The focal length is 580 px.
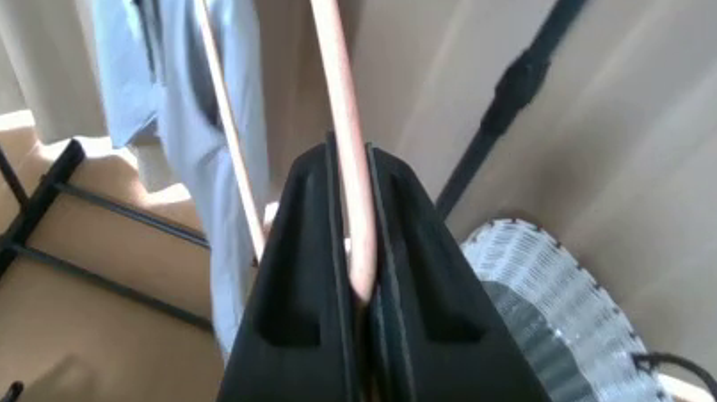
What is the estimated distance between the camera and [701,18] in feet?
1.861

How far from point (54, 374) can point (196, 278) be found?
0.318 metres

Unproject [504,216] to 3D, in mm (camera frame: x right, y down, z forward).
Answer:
(227, 23, 930)

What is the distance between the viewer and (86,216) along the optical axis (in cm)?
118.5

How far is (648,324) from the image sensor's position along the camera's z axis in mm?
1090

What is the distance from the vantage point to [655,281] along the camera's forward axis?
0.979 m

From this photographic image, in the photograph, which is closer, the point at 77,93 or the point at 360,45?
the point at 360,45

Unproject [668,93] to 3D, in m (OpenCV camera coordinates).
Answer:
(0.333, -0.117, 0.648)

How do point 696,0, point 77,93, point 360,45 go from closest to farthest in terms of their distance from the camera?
point 696,0 → point 360,45 → point 77,93

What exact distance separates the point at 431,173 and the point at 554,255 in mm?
213

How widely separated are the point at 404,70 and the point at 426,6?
11.1cm

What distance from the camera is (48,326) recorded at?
107.2 centimetres

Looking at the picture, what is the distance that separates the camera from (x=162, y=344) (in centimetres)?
109.6

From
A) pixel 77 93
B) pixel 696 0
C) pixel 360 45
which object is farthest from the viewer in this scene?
pixel 77 93

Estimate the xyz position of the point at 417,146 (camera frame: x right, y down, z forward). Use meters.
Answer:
(0.086, -0.082, 0.879)

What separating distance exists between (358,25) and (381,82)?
97 millimetres

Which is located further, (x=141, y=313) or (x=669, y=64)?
(x=141, y=313)

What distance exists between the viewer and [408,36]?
0.711 m

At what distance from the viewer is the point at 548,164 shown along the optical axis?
2.636 feet

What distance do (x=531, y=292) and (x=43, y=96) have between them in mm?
958

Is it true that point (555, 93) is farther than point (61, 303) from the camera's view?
No

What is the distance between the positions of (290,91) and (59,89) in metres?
0.504

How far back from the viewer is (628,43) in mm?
609
